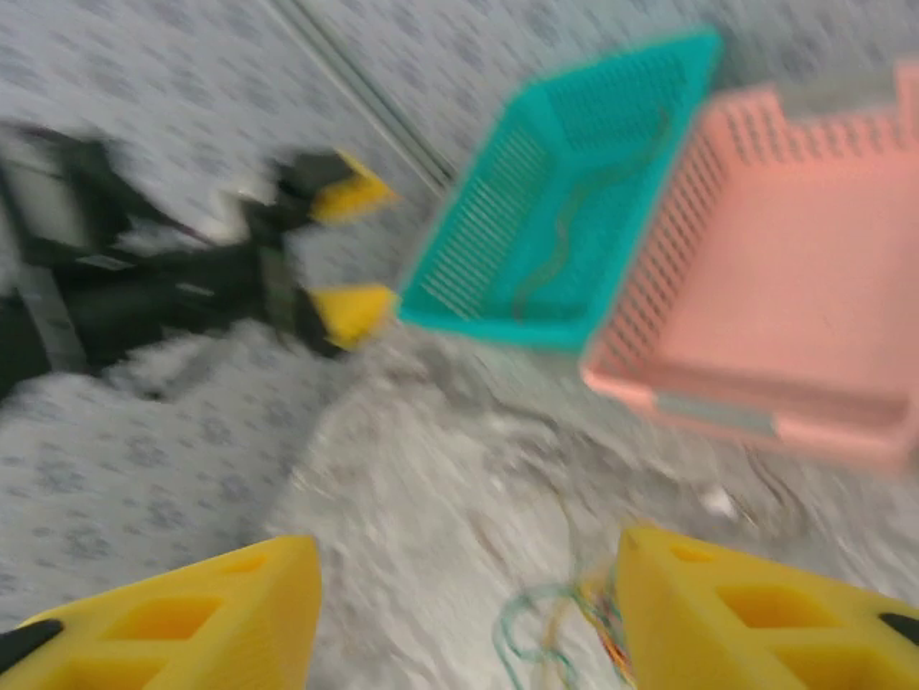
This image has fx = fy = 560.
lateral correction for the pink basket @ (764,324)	Right
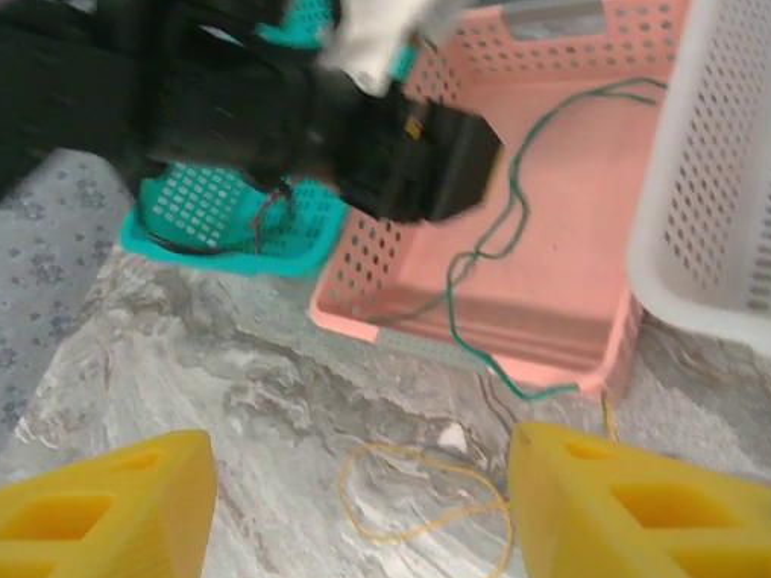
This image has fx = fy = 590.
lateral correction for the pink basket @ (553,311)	Right
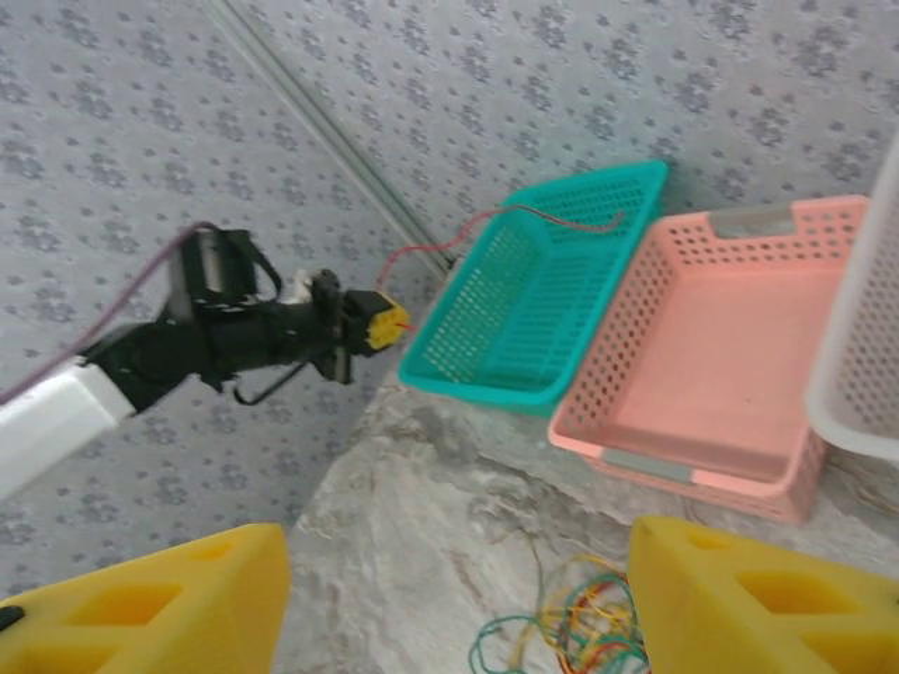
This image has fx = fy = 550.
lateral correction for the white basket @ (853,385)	Right
